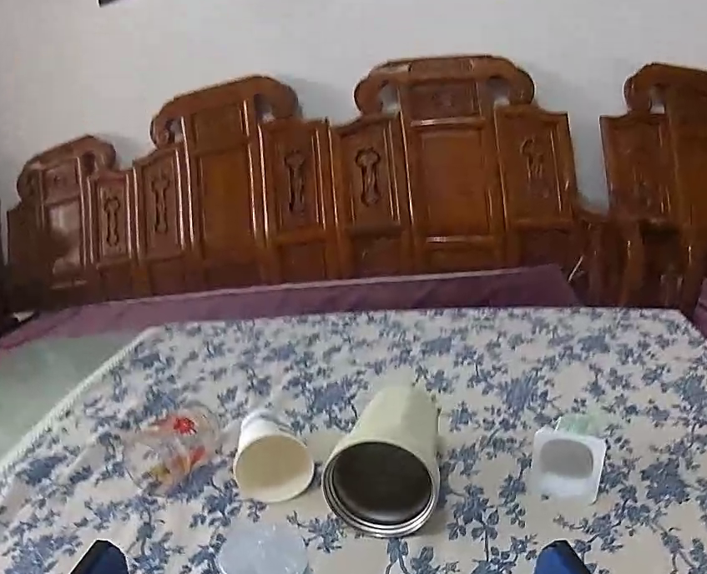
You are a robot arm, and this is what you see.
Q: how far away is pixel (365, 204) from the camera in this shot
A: 151.4 centimeters
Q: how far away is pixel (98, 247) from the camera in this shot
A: 173.8 centimeters
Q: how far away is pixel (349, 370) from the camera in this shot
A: 67.9 centimeters
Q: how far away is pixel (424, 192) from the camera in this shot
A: 147.5 centimeters
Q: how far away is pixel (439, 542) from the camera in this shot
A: 36.4 centimeters
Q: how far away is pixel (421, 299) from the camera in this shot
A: 125.9 centimeters
